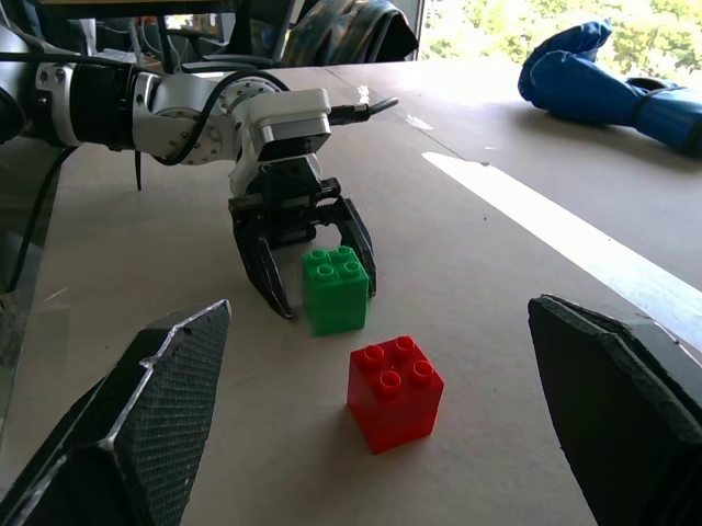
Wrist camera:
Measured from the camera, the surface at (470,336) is 25.4 centimeters away.
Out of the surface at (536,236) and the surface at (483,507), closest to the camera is the surface at (483,507).
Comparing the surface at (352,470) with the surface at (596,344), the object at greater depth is the surface at (352,470).
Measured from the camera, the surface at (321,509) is 17.2 centimeters away.
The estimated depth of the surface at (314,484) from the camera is 17.9 centimeters.
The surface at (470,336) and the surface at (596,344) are 18.6 centimeters apart.
